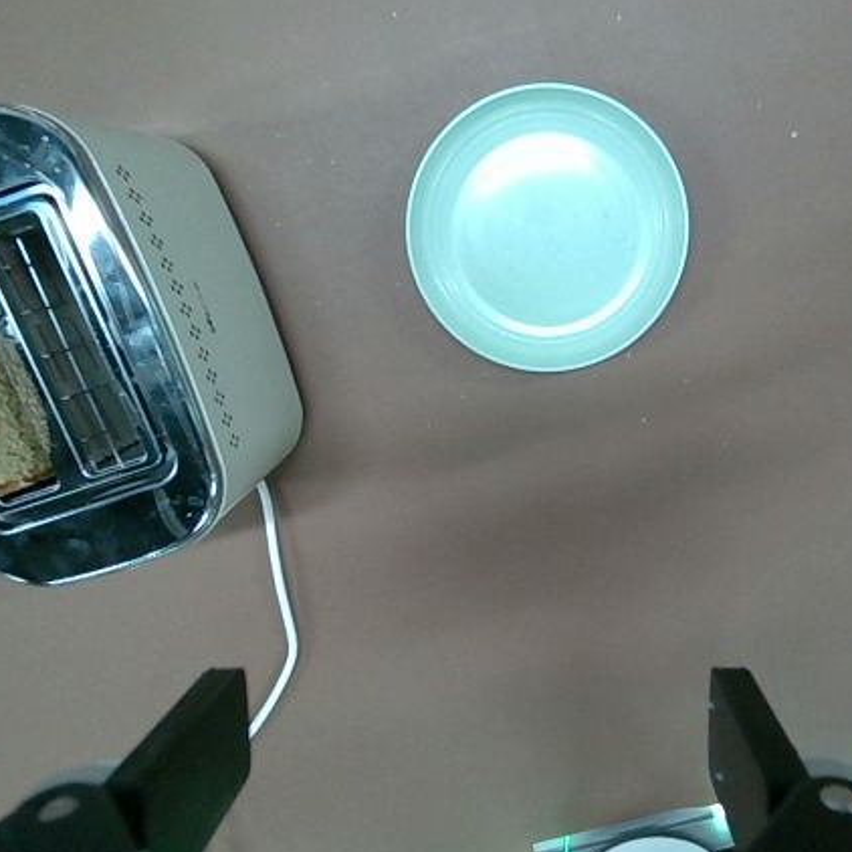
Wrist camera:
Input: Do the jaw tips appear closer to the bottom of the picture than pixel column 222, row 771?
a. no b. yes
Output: a
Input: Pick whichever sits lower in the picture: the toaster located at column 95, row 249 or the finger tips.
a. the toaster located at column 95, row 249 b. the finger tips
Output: b
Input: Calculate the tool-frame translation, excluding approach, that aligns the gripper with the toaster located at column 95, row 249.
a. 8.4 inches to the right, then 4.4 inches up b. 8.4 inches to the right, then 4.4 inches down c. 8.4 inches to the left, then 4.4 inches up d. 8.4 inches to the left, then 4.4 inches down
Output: c
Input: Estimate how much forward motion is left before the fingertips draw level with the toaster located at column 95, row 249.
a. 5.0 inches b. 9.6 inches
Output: b
